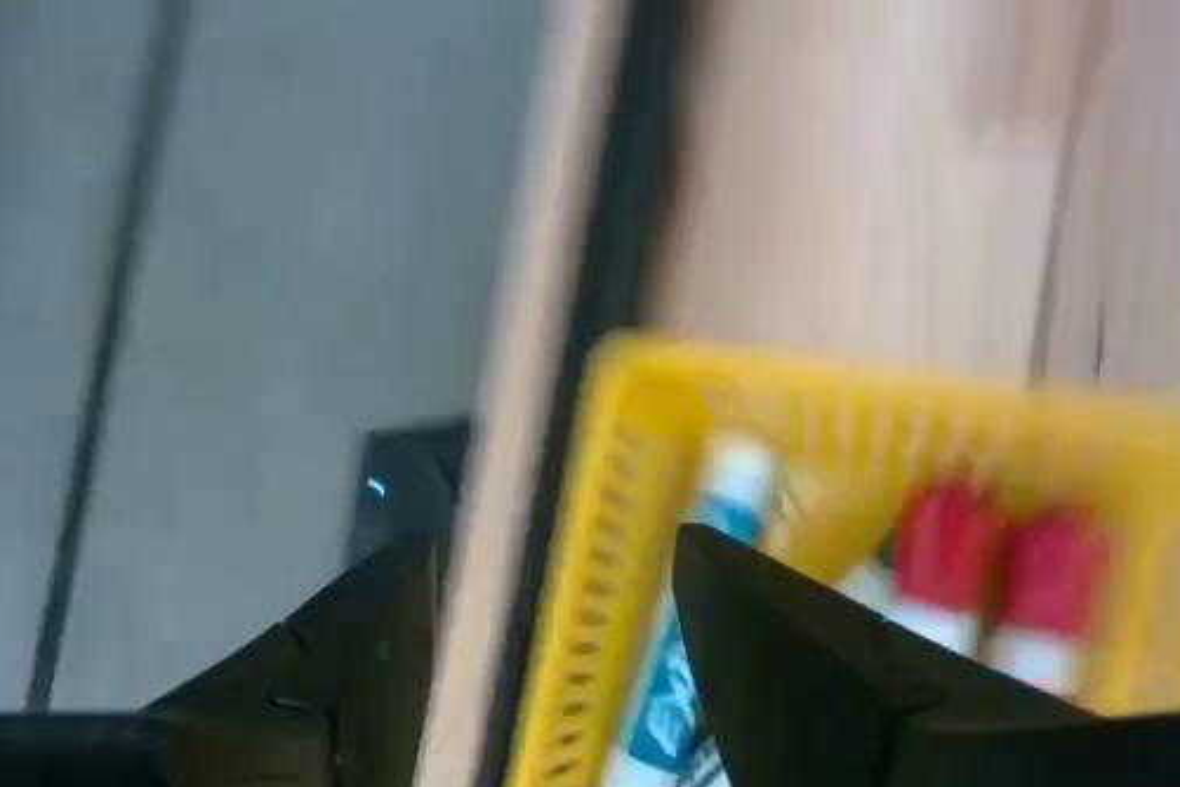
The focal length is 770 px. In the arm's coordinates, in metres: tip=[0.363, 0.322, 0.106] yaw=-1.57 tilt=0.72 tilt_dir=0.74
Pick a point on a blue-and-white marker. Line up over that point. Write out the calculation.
Blue-and-white marker: at (667, 703)
Going straight down, the gripper lands at: (740, 560)
Offset right in the image ≈ -0.011 m
Offset up in the image ≈ -0.033 m
Image right, in the arm's axes = (cos(yaw), sin(yaw)) = (cos(-1.57), sin(-1.57)) = (0.001, -1.000)
Image up, in the arm's axes = (-sin(yaw), cos(yaw)) = (1.000, 0.001)
Move = offset right × image right + offset up × image up = -0.011 × (0.001, -1.000) + (-0.033) × (1.000, 0.001) = (-0.033, 0.011) m
New position = tip + move = (0.363, 0.322) + (-0.033, 0.011) = (0.330, 0.333) m
Length of the move = √((-0.033)² + 0.011²) = 0.035 m
Lined up before moving (within 0.02 m)? 0.035 ≥ 0.02, so no
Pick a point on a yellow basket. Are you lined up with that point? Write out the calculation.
Yellow basket: at (842, 448)
Going straight down, the gripper lands at: (740, 560)
Offset right in the image ≈ 0.029 m
Offset up in the image ≈ 0.025 m
Image right, in the arm's axes = (cos(yaw), sin(yaw)) = (cos(-1.57), sin(-1.57)) = (0.001, -1.000)
Image up, in the arm's axes = (-sin(yaw), cos(yaw)) = (1.000, 0.001)
Move = offset right × image right + offset up × image up = 0.029 × (0.001, -1.000) + 0.025 × (1.000, 0.001) = (0.025, -0.029) m
New position = tip + move = (0.363, 0.322) + (0.025, -0.029) = (0.388, 0.293) m
Length of the move = √(0.025² + (-0.029)²) = 0.038 m
Lined up (within 0.02 m)? 0.038 ≥ 0.02, so no
